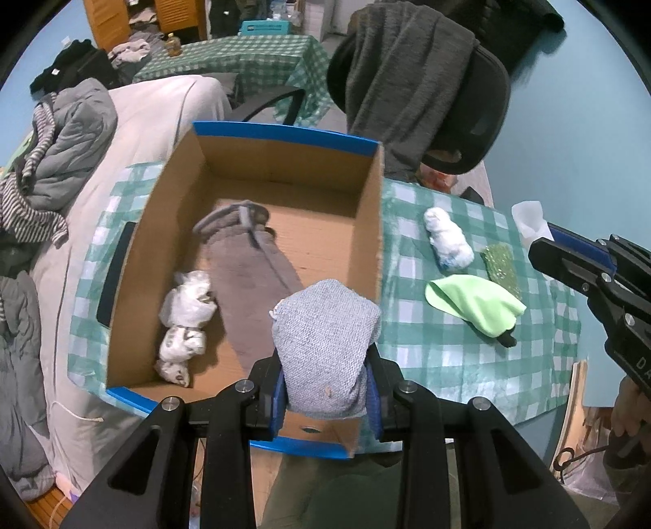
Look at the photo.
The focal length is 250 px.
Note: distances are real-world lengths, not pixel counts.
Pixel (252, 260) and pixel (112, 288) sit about 22.9 centimeters from each other.
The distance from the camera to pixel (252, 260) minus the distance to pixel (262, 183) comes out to -7.5 centimeters.
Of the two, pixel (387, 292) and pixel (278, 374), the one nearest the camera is pixel (278, 374).
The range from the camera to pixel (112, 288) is 26.1 centimeters.
